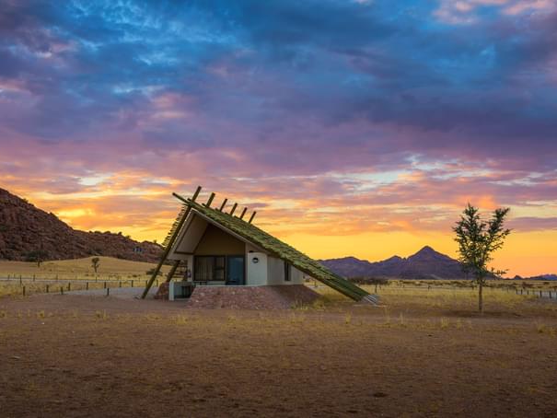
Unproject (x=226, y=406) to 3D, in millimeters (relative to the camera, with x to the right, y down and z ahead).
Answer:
(-812, 3110, 9026)

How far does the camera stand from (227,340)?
52.9 feet

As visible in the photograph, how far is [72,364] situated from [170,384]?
3.00 meters

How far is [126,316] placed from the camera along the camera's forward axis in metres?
23.1

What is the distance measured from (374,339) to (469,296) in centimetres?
3377

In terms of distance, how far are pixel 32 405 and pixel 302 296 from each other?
27.2 meters

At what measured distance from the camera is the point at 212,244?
1415 inches

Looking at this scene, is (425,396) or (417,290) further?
(417,290)

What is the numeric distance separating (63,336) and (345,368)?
8.76 metres

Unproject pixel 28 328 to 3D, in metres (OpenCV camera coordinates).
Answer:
(-7.99, 3.80, 18.18)

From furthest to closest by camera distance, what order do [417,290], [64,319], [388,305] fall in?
[417,290] > [388,305] > [64,319]

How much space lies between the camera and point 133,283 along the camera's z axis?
63795mm

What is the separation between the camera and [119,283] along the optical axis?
212 ft

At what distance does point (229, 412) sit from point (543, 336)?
1304 centimetres

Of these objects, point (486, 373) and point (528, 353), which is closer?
point (486, 373)

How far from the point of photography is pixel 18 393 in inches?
375

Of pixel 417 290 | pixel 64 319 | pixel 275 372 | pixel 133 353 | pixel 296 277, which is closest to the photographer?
pixel 275 372

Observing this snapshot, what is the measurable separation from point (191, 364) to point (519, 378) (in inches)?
263

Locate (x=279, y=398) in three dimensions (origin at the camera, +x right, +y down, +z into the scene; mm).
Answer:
(14, 3144, 9540)

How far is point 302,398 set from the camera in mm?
9531

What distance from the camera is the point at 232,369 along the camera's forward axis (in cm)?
1188

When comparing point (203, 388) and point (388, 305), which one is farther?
point (388, 305)

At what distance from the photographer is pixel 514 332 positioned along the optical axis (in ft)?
62.2
